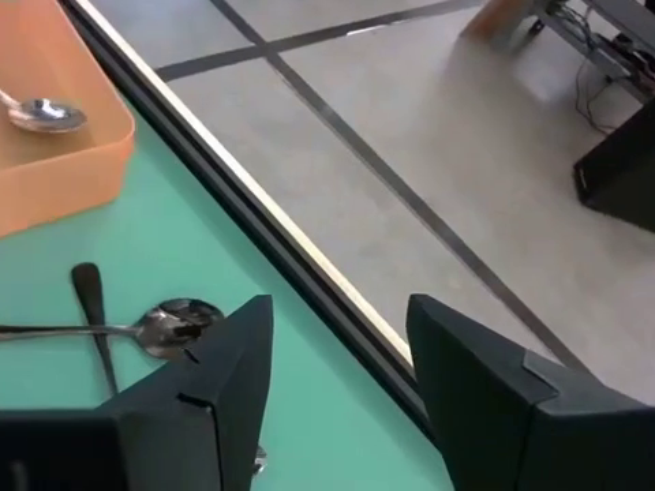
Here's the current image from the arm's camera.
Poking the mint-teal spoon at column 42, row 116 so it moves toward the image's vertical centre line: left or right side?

Left

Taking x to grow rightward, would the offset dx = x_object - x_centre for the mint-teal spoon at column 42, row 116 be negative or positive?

Negative

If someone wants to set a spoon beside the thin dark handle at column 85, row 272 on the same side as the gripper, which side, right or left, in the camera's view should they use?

Right

